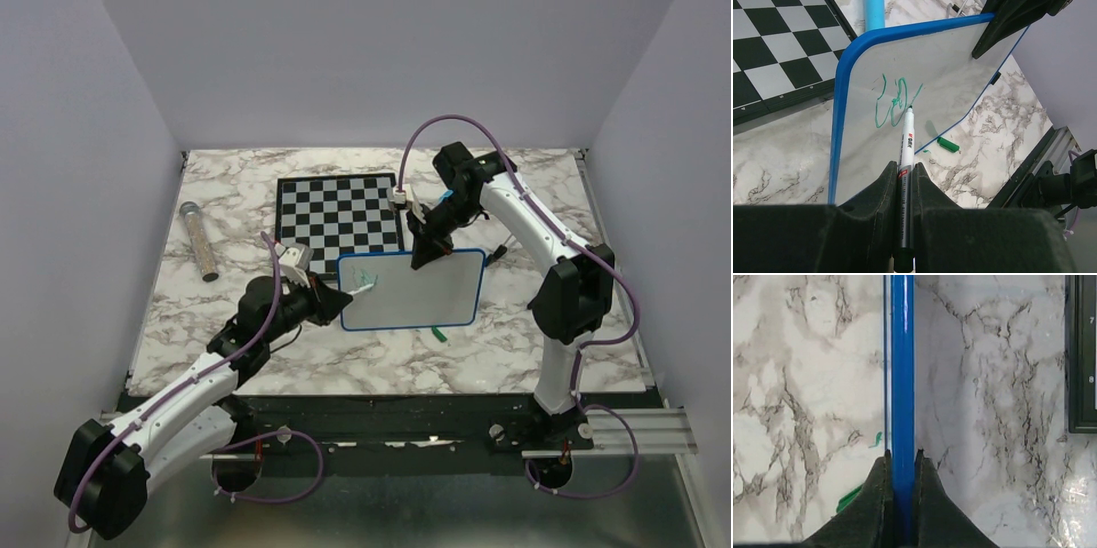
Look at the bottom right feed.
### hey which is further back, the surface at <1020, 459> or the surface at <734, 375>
The surface at <734, 375>, by depth.

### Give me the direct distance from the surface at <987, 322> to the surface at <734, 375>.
That's roughly 21.2 centimetres.

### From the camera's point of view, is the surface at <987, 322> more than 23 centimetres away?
Yes

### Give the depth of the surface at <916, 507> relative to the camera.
Somewhere near 10.2 centimetres.

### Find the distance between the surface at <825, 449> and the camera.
34.1 centimetres from the camera.

